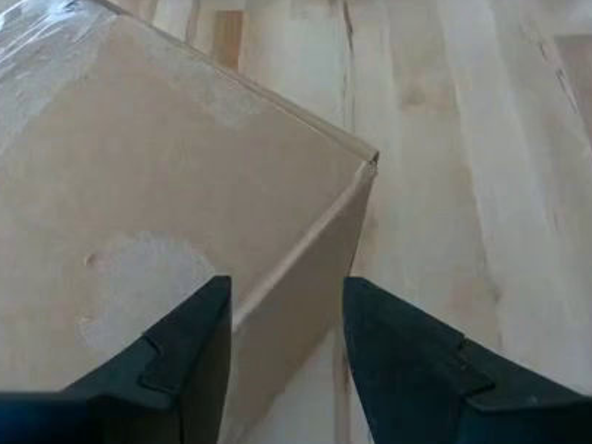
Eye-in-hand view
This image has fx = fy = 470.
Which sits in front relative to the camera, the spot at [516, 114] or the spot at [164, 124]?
That would be the spot at [164, 124].
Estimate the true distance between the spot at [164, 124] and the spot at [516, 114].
Close to 0.307 metres.
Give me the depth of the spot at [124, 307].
0.134 metres or so.
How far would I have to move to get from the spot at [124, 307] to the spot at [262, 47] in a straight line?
I get 0.340 metres.
